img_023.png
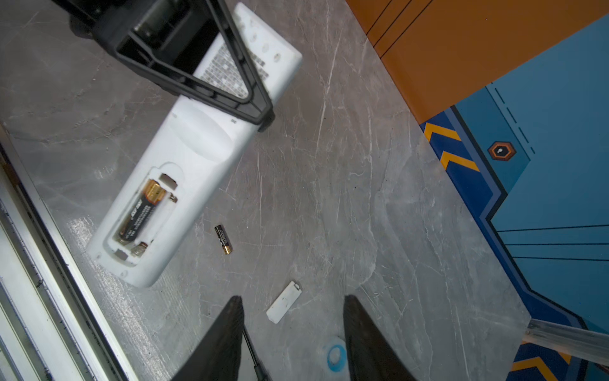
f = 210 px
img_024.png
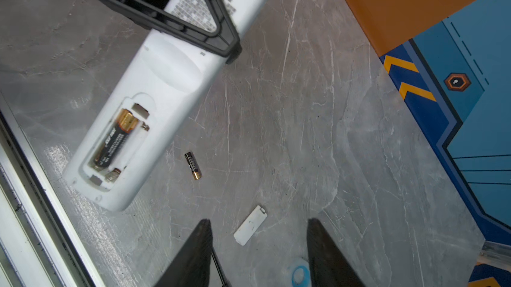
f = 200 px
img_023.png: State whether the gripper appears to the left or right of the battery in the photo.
right
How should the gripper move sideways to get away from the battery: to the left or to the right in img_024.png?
right
